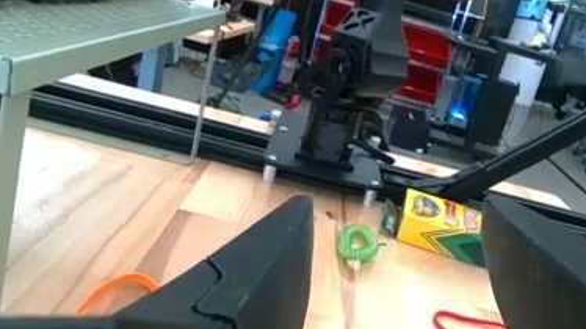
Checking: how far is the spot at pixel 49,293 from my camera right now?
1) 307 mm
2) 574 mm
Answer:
1
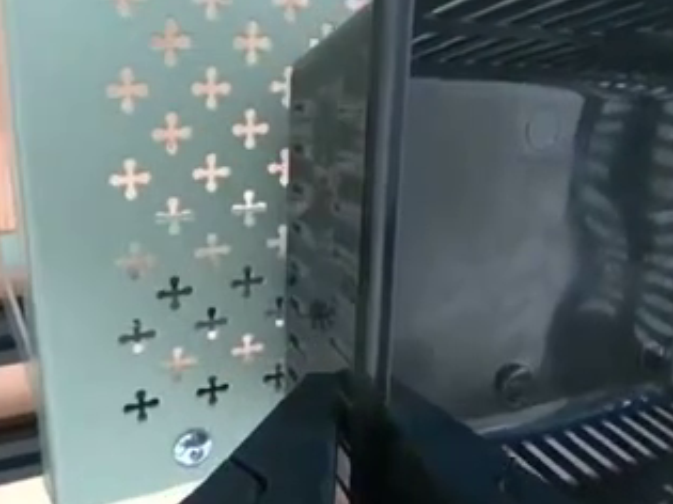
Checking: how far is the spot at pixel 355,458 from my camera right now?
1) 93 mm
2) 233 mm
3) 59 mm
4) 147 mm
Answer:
1
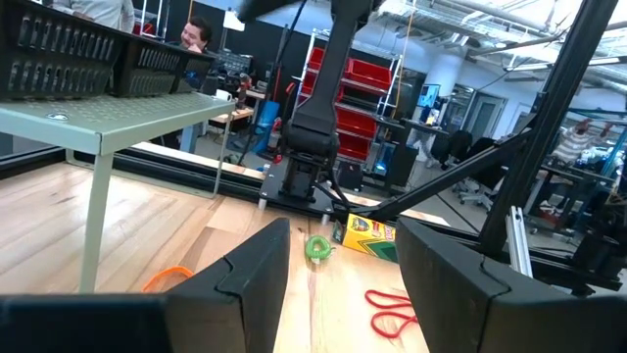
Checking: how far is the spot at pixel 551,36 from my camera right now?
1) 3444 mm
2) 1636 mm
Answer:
1
